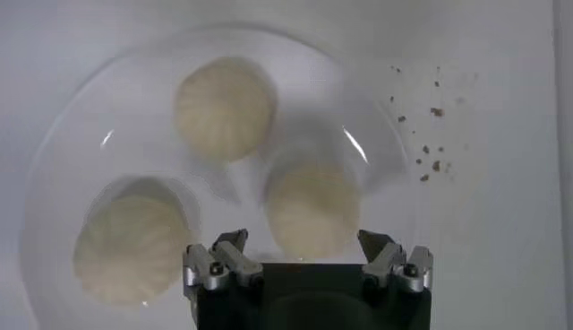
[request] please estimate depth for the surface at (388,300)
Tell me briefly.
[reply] From the lens, the surface at (388,300) is about 14.0 centimeters away.
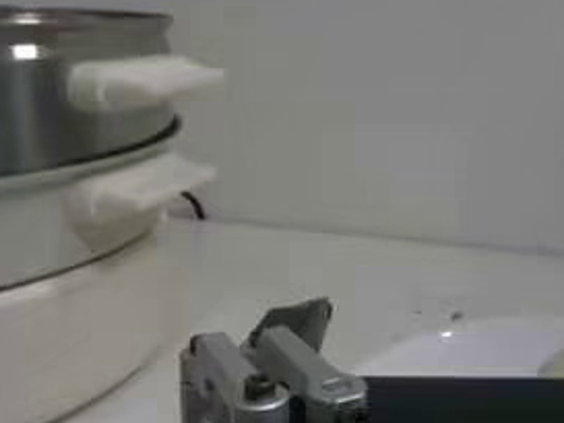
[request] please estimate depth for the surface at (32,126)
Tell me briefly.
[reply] From the lens, the surface at (32,126) is about 35.3 centimeters away.
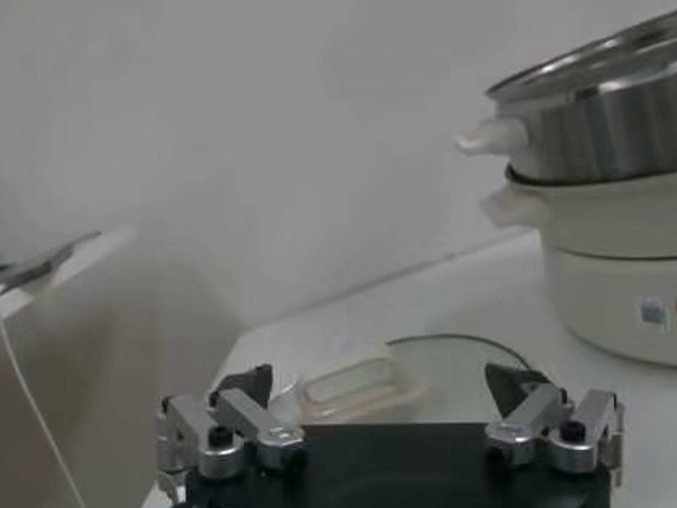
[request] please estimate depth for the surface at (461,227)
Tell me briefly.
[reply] From the lens, the surface at (461,227) is about 75.9 centimeters away.
